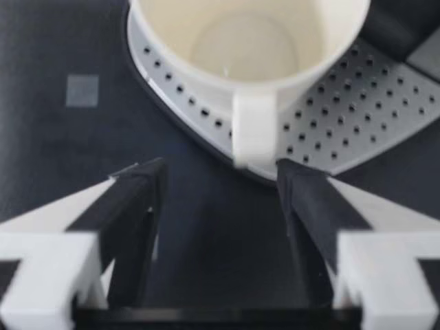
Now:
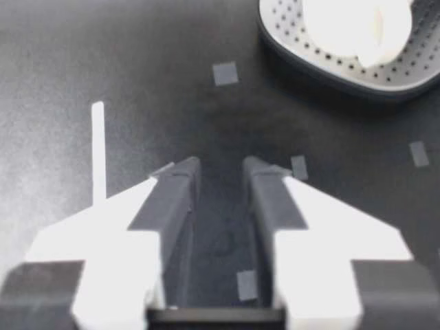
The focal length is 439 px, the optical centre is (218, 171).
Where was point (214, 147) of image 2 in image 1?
[45, 193]
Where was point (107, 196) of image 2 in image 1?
out of view
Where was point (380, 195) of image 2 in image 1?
[241, 301]
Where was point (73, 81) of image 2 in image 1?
out of view
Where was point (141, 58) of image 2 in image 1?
out of view
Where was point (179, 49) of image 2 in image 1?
[27, 39]
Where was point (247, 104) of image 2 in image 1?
[101, 141]
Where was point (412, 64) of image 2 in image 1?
[319, 144]
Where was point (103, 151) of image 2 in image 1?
out of view
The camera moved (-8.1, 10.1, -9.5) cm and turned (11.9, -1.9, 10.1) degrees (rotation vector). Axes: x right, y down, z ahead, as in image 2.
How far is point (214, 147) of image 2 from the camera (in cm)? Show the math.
Match in image 1: (45, 193)
Lens distortion: small
Without the rotation = (45, 193) rotated by (-11.9, 1.9, -10.1) degrees = (70, 316)
Shift in y = 316 − 147 = 169 px
Pixels from centre = 316 − 171 = 145 px
Depth = (focal length × move down − pixels from centre × move ahead) / shift = (439 × 10.1 − 145 × (-9.5)) / 169 = (4433.9 − (-1377.5)) / 169 = 5811.4 / 169 = 34.4 cm
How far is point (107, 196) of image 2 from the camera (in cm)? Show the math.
Match in image 1: out of view, so can't triangulate
Depth ≈ 33.7 cm
